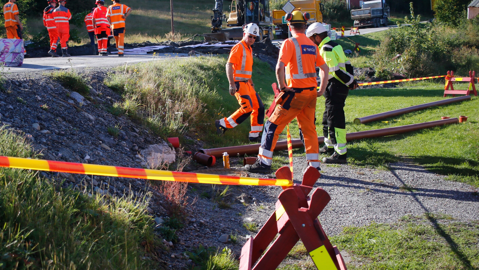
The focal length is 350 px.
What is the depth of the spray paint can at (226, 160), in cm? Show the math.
Endpoints: (225, 151), (227, 168)
Real size ≈ 27.6 cm
Size in pixels = sqrt((227 - 225)^2 + (168 - 151)^2) = 17 px
Depth = focal length * real size / size in pixels = 350 * 27.6 / 17 = 568.2 cm
